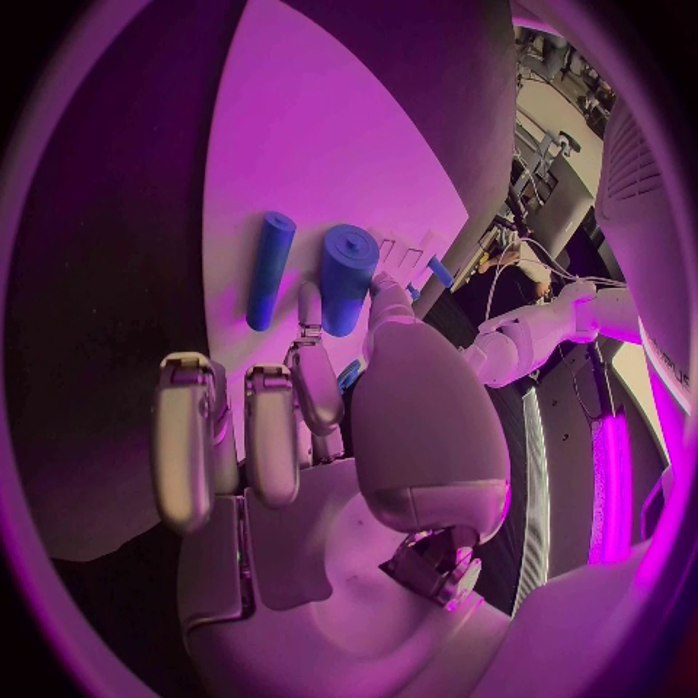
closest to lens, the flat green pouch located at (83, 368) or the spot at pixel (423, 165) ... can't see any flat green pouch
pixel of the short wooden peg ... not visible
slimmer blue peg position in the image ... (268, 271)
